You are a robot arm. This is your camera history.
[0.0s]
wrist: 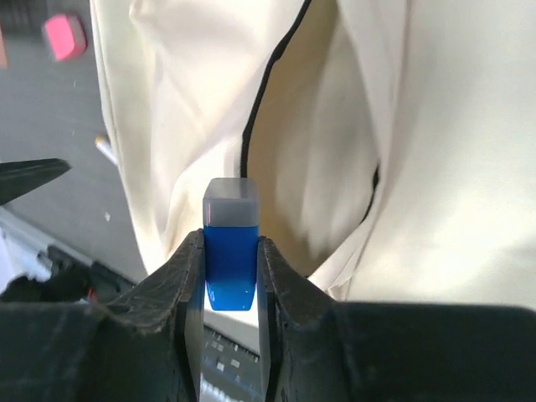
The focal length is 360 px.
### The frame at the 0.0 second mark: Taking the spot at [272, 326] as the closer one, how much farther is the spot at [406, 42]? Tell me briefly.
Close to 9.7 cm.

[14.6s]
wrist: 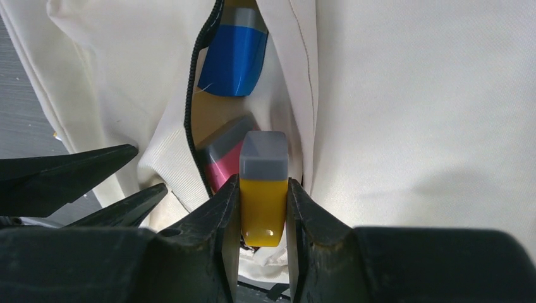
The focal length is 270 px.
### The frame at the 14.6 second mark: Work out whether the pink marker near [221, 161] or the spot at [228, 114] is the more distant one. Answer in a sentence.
The spot at [228, 114] is farther.

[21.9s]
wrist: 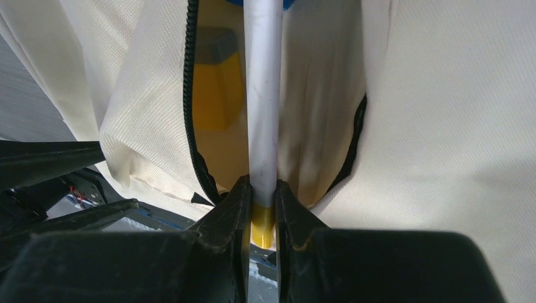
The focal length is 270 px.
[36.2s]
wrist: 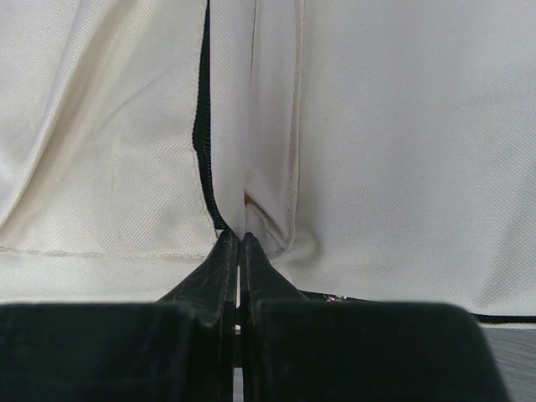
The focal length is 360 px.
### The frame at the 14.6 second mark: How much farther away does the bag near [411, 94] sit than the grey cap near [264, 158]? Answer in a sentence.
Depth difference is 3.5 cm.

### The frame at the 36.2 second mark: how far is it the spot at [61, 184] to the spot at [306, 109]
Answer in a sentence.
It comes to 12.4 cm.

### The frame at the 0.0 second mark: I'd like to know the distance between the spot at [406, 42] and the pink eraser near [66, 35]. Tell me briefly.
Roughly 37.5 cm in a straight line.

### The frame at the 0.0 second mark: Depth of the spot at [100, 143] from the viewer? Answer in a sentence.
It's about 45.0 cm away.

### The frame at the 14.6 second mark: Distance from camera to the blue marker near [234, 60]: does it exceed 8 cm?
Yes

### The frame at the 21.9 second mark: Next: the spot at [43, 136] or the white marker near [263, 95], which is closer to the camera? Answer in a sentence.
I'd say the white marker near [263, 95].

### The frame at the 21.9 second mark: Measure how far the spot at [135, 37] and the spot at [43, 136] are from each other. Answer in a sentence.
The distance is about 48.6 cm.

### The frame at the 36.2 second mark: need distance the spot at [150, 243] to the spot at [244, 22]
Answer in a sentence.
It comes to 10.7 cm.

